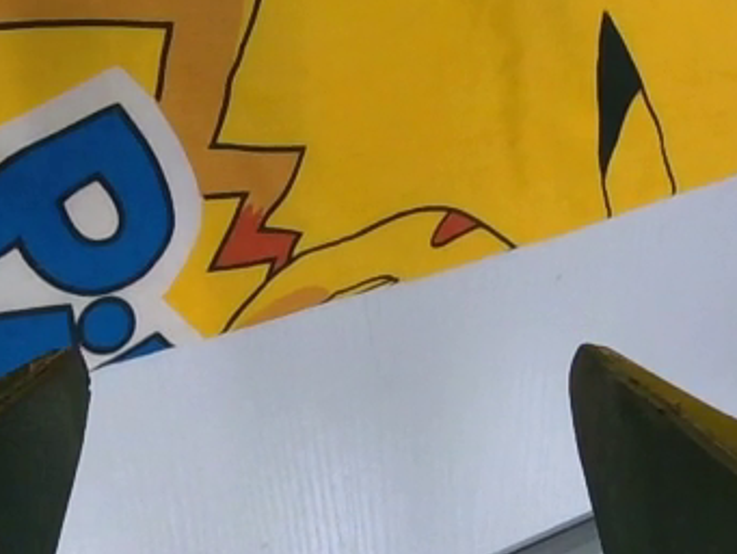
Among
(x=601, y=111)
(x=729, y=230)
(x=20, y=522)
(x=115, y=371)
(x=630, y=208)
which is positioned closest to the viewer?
(x=20, y=522)

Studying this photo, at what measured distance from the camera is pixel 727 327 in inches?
15.45

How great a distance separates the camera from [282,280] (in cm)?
26.7

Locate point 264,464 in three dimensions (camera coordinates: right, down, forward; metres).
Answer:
(-0.037, 0.065, 0.294)

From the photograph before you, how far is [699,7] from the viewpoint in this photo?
0.31m

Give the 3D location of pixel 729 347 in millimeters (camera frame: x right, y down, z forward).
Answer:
(166, 32, 399)

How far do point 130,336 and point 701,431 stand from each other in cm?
18.3

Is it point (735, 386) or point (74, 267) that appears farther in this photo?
point (735, 386)

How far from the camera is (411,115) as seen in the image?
26.6 centimetres

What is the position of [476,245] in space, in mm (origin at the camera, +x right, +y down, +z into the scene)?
(38, -11, 301)

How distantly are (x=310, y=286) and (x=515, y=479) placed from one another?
0.15 meters

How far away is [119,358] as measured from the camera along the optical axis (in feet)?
0.82

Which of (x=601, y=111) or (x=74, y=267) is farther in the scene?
(x=601, y=111)

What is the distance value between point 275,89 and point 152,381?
0.10 m

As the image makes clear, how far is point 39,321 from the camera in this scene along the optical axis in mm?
234

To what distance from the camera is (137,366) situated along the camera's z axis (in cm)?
25.6

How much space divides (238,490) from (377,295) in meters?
0.08

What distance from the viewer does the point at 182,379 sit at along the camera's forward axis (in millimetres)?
265

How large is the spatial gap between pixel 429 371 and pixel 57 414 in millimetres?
196

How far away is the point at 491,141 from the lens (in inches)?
11.21

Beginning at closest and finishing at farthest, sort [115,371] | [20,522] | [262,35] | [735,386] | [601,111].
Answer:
[20,522] → [262,35] → [115,371] → [601,111] → [735,386]

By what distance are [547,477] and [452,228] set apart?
0.14 meters

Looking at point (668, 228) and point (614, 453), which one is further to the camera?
point (668, 228)
